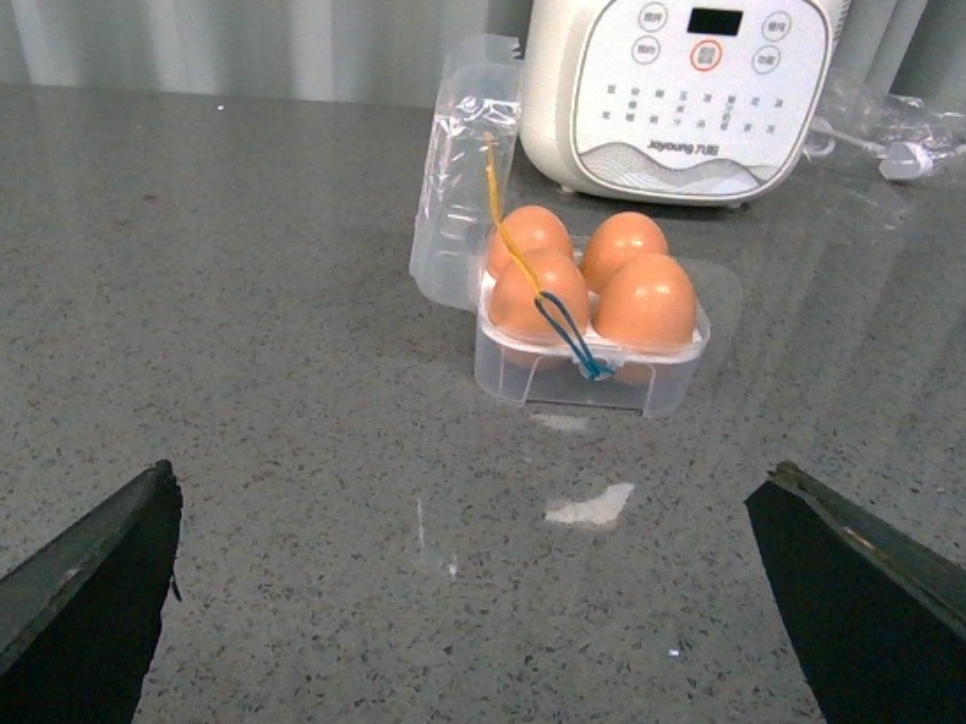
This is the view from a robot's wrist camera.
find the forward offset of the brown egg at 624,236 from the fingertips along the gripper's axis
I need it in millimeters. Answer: around 235mm
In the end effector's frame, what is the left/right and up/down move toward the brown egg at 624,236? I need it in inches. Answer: right 3.8in, down 2.1in
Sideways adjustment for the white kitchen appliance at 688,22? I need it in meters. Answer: right 0.167m
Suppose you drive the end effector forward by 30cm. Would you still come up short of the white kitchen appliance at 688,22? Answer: yes
